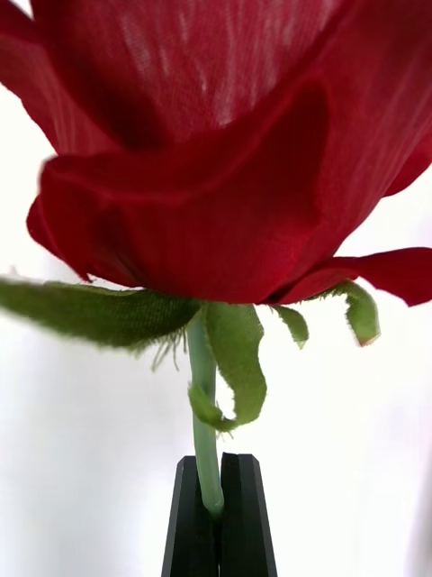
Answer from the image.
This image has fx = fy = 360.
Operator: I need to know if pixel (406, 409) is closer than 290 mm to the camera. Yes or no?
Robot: yes
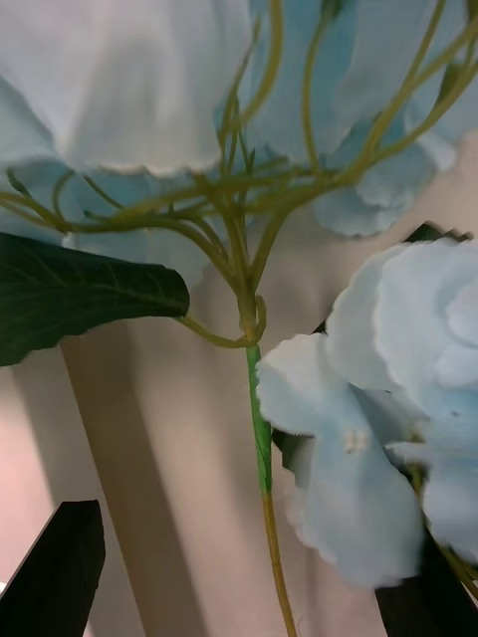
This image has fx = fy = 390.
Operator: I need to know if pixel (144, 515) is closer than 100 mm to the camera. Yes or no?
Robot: no
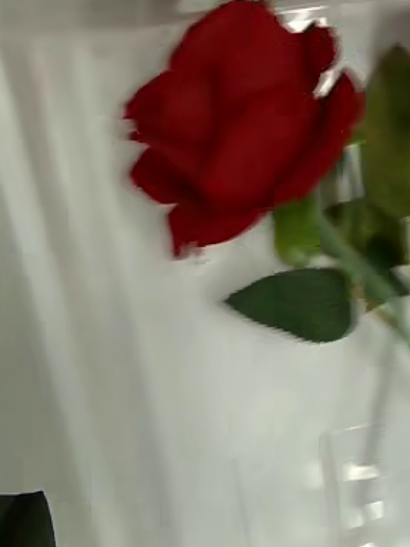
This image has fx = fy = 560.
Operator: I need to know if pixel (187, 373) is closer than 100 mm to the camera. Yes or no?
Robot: no
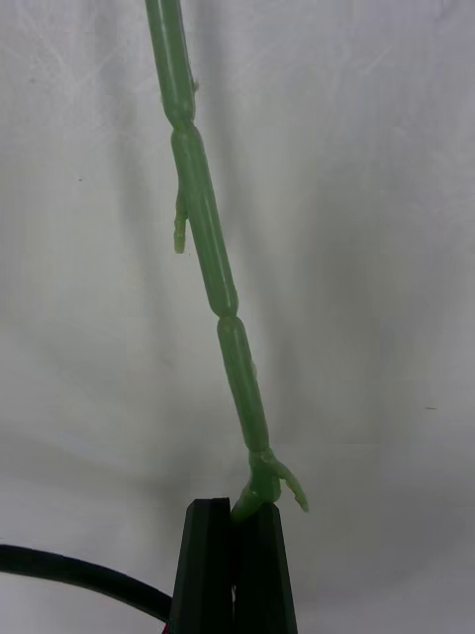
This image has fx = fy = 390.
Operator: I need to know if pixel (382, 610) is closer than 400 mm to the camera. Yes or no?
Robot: yes
